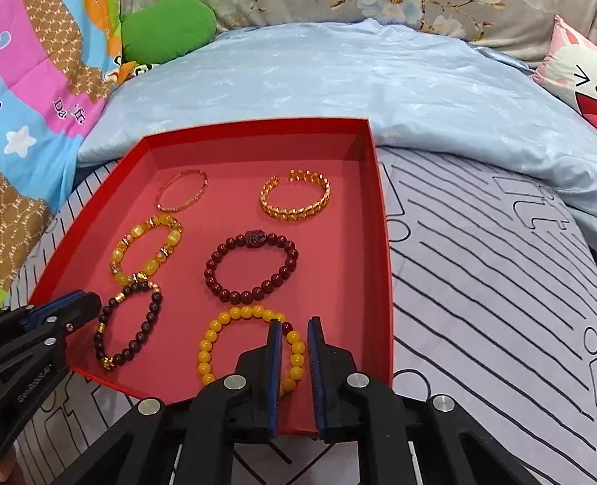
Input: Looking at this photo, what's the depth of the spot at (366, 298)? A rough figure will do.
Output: 17 centimetres.
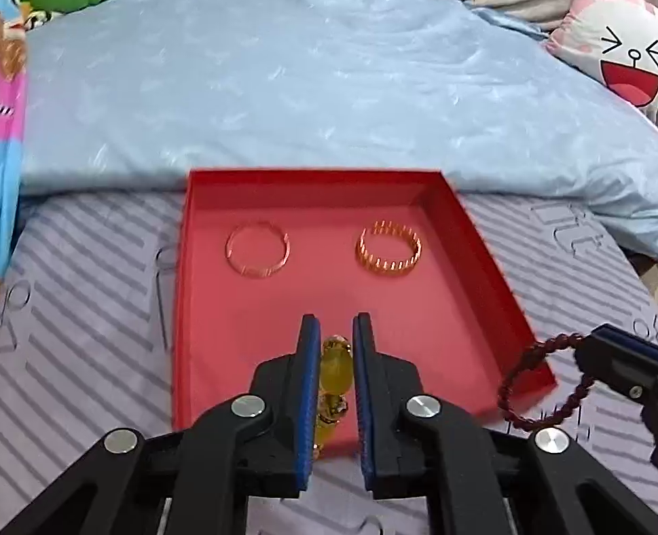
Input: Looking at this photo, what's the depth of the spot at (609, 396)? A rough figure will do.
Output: 30 centimetres.
